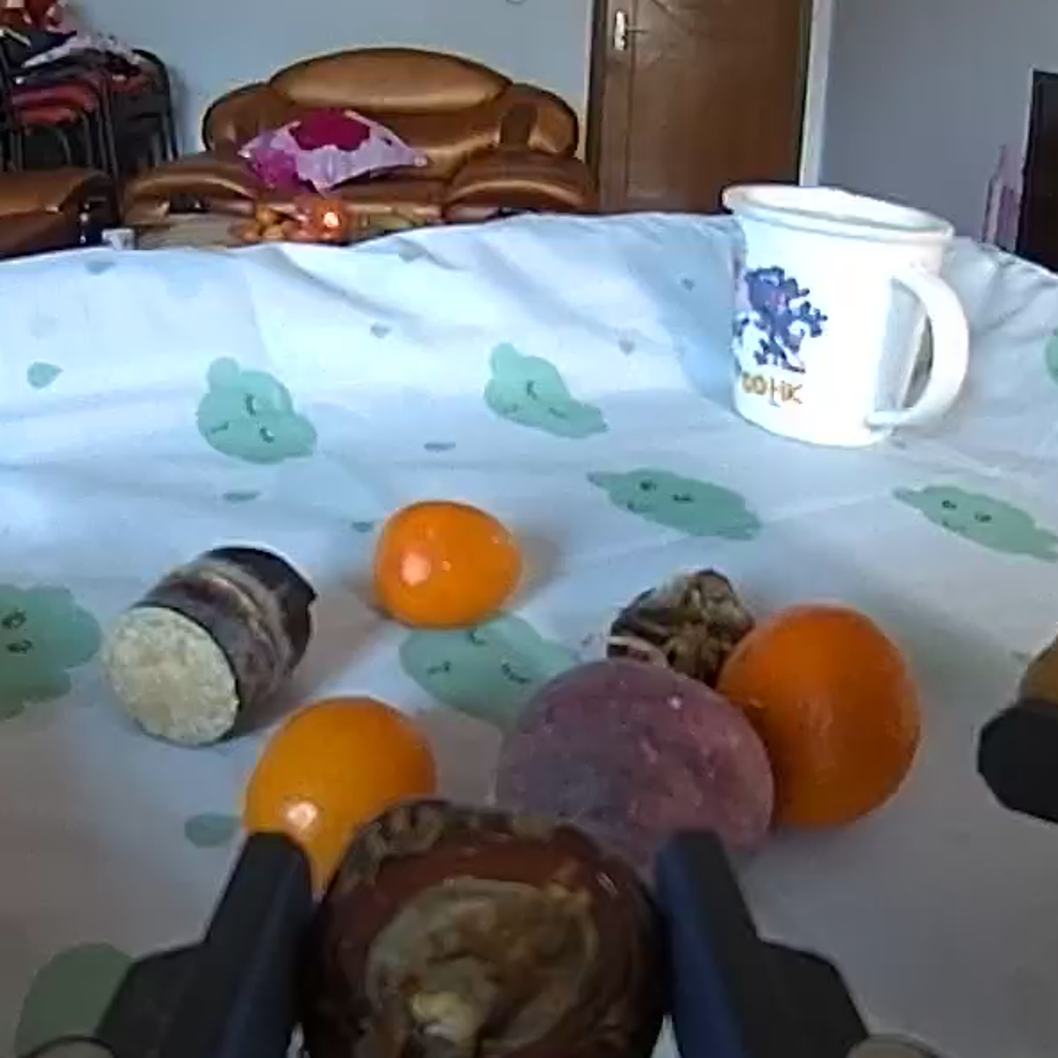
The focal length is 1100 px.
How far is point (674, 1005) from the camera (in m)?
0.10
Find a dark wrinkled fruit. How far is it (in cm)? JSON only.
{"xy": [478, 1005], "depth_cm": 9.6}
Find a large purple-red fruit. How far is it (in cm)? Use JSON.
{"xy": [637, 755], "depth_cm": 18.4}
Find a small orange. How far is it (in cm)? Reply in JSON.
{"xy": [826, 690], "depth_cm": 21.3}
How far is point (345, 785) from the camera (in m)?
0.20
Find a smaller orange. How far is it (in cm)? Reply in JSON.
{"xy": [447, 562], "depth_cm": 28.7}
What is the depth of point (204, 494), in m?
0.37
